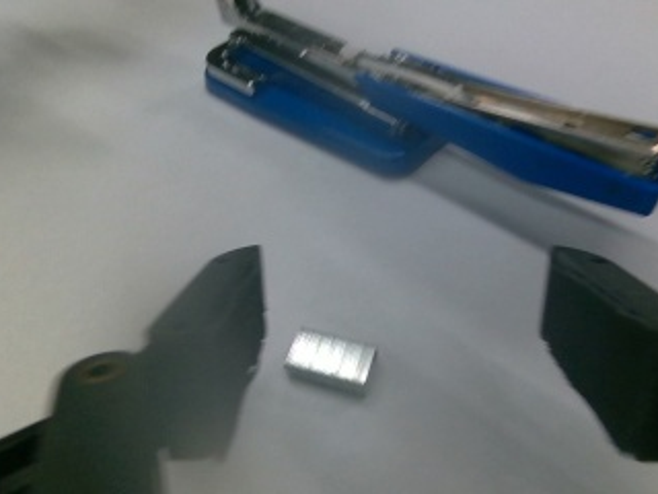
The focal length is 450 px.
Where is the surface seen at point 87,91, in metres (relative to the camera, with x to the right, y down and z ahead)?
(-0.133, -0.086, 0.256)

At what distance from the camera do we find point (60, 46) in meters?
0.30

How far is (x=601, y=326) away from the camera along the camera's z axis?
73mm

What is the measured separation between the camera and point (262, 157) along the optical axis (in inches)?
7.84

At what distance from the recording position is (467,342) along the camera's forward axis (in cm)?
13.1

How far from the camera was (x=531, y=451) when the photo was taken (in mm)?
109

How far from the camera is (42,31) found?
31.6 cm

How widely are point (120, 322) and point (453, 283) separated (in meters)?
0.11

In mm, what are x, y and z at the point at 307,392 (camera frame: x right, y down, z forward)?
(-6, 41, 129)

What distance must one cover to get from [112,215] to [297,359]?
0.359 ft

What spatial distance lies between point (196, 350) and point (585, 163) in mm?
117

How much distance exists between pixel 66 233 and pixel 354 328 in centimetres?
12.5

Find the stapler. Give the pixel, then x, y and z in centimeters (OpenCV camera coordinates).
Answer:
(443, 101), at (4.0, -5.1, 15.4)

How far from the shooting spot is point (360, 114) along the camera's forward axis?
0.601 feet

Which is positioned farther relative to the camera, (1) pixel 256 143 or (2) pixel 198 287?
(1) pixel 256 143

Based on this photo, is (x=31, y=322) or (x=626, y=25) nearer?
(x=31, y=322)

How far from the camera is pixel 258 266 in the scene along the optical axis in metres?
0.09

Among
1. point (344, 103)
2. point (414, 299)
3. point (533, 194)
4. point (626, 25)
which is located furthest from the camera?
point (626, 25)
